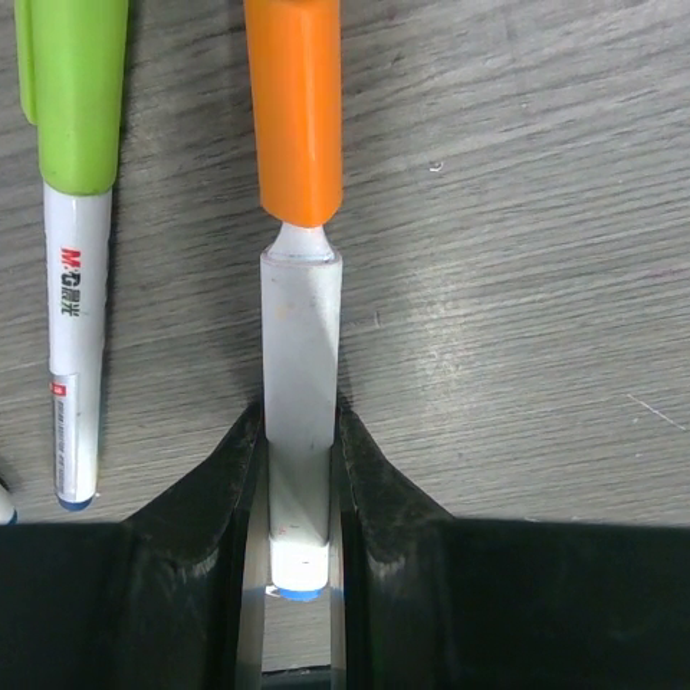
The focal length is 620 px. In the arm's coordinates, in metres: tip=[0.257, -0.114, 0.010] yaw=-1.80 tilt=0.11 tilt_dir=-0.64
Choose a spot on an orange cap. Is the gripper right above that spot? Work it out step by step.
Orange cap: pixel (314, 49)
Spot straight below the gripper: (292, 423)
Offset right in the picture: about 0.004 m
Offset up in the picture: about 0.090 m
Picture right, in the arm's axes = (cos(yaw), sin(yaw)) = (cos(-1.80), sin(-1.80)) = (-0.227, -0.974)
Picture up, in the arm's axes = (-sin(yaw), cos(yaw)) = (0.974, -0.227)
Move = offset right * picture right + offset up * picture up = 0.004 * (-0.227, -0.974) + 0.090 * (0.974, -0.227) = (0.087, -0.024) m
New position = tip + move = (0.257, -0.114) + (0.087, -0.024) = (0.344, -0.138) m
Length of the move = sqrt(0.087^2 + (-0.024)^2) = 0.090 m
Lined up (within 0.02 m)? 0.090 >= 0.02, so no
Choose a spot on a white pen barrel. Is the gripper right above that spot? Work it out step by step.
White pen barrel: pixel (301, 262)
Spot straight below the gripper: (292, 423)
Offset right in the picture: about 0.001 m
Offset up in the picture: about 0.061 m
Picture right, in the arm's axes = (cos(yaw), sin(yaw)) = (cos(-1.80), sin(-1.80)) = (-0.227, -0.974)
Picture up, in the arm's axes = (-sin(yaw), cos(yaw)) = (0.974, -0.227)
Move = offset right * picture right + offset up * picture up = 0.001 * (-0.227, -0.974) + 0.061 * (0.974, -0.227) = (0.059, -0.015) m
New position = tip + move = (0.257, -0.114) + (0.059, -0.015) = (0.316, -0.129) m
Length of the move = sqrt(0.059^2 + (-0.015)^2) = 0.061 m
Lined up (within 0.02 m)? 0.061 >= 0.02, so no
